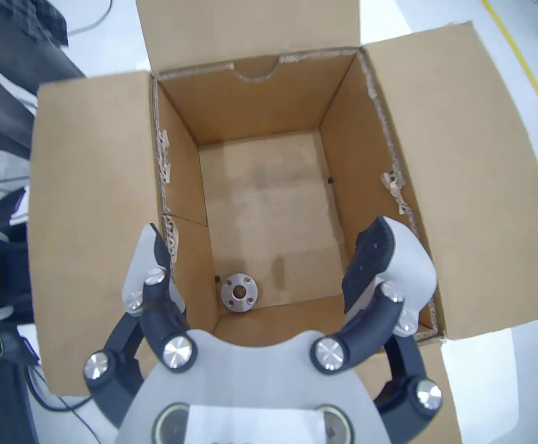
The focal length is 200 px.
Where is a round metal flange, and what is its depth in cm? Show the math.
Position in the image: (240, 289)
Edges: (239, 273), (239, 312)
Apparent size = 312 - 273 = 39 px
True size: about 5.7 cm
Depth = focal length * true size / apparent size = 200 * 5.7 / 39 = 29.2 cm
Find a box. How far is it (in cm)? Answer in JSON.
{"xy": [262, 101], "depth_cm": 26.7}
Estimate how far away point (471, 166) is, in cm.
16.7
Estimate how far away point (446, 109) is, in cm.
17.6
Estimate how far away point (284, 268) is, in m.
0.327
